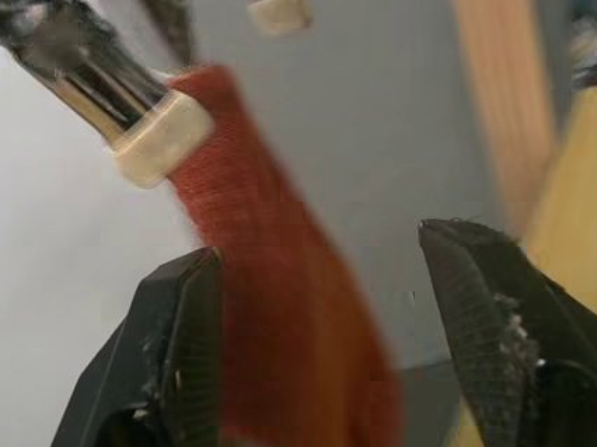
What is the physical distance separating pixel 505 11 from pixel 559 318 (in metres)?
0.333

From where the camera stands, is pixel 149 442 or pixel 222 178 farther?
pixel 222 178

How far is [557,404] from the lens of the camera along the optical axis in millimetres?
66

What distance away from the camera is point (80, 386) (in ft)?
0.220

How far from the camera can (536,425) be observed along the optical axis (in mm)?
67

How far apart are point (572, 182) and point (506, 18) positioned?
113mm

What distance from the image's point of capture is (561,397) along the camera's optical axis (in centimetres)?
6.5

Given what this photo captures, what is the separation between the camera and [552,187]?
1.177 feet

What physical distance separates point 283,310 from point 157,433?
0.045 meters

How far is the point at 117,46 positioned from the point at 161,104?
1.1 cm

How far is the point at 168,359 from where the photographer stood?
68 millimetres

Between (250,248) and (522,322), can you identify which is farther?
(250,248)

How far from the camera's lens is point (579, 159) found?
1.220 feet

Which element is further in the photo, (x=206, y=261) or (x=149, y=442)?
(x=206, y=261)

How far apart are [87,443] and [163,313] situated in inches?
0.77

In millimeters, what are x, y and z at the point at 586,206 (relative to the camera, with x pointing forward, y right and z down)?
(332, 173, -10)

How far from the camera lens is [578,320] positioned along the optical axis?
6.9cm

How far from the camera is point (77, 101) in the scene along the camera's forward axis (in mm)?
86

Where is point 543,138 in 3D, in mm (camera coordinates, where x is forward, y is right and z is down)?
(384, 170, -59)

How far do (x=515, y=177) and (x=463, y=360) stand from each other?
1.126 ft

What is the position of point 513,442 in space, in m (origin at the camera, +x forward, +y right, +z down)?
(0.069, 0.027, 0.027)
